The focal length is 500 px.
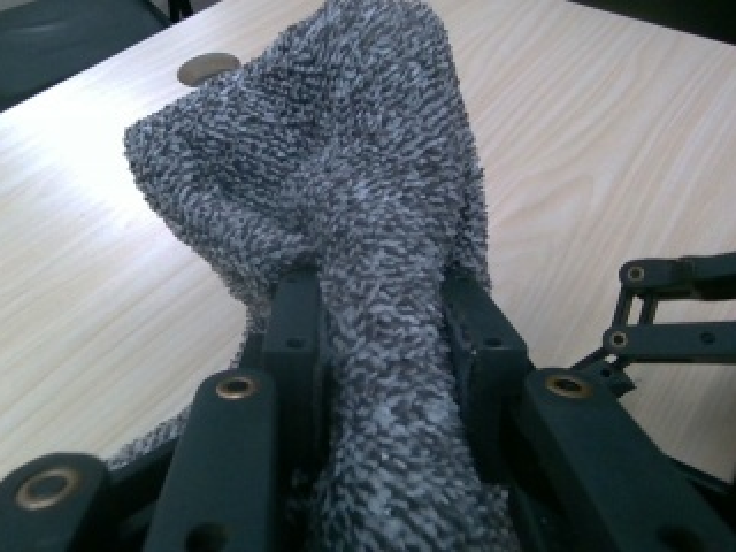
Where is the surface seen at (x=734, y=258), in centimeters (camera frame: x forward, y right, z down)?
(15.4, 10.7, -0.5)

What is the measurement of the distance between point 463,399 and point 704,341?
118 mm

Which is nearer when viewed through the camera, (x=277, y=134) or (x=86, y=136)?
(x=277, y=134)

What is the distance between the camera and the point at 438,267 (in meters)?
0.094

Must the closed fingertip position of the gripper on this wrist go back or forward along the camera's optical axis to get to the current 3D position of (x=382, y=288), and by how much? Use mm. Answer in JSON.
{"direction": "back", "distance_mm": 28}

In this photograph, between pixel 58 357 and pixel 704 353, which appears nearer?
pixel 704 353

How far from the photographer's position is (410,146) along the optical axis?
0.099 m

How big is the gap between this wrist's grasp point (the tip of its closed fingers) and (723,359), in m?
0.117

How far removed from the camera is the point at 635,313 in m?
0.237

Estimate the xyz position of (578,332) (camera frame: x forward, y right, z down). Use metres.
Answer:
(0.236, 0.095, 0.026)

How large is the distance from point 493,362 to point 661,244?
23.5 cm

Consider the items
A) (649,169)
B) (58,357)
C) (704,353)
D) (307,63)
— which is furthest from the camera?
(649,169)

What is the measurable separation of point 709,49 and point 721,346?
326 mm

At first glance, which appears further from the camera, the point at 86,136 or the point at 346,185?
the point at 86,136

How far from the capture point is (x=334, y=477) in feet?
0.237

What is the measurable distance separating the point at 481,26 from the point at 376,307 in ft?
1.284

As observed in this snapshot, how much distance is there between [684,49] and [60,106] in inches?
18.02

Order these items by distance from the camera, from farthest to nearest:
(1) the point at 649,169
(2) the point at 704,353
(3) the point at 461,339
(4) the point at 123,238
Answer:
(1) the point at 649,169 → (4) the point at 123,238 → (2) the point at 704,353 → (3) the point at 461,339

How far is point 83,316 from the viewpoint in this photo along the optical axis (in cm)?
23.9

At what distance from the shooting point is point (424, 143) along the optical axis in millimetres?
99

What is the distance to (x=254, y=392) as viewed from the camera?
6.8 cm

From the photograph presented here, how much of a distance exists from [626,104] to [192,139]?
323mm

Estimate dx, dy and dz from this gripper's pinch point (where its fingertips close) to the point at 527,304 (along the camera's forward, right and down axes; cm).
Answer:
(13.1, 7.5, 0.6)

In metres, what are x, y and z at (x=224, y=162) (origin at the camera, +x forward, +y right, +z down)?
(0.111, -0.033, -0.026)

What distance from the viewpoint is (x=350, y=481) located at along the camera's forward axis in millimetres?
70

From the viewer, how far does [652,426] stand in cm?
21.0

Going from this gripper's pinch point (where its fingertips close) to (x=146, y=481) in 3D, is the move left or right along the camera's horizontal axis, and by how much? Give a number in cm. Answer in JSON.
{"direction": "left", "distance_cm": 2.9}
